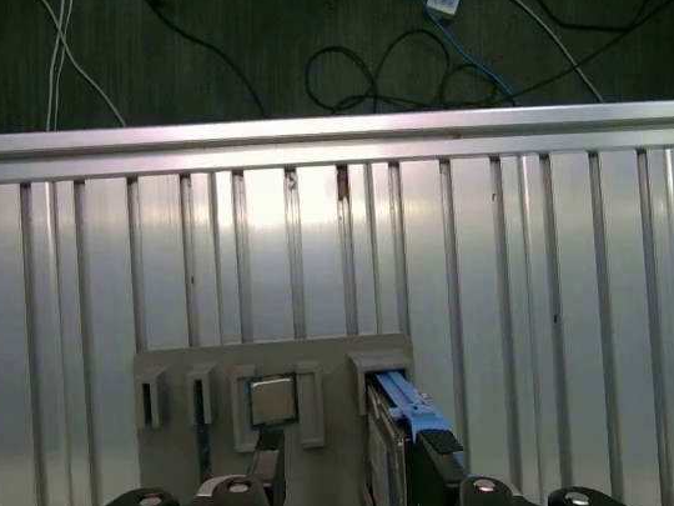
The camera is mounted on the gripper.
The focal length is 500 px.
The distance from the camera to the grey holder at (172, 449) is 0.356m.
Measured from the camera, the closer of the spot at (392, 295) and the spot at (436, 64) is the spot at (392, 295).
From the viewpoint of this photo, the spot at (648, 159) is 0.401m away.
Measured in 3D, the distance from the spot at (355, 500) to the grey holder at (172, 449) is 0.140m.
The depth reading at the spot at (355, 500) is 0.365m.
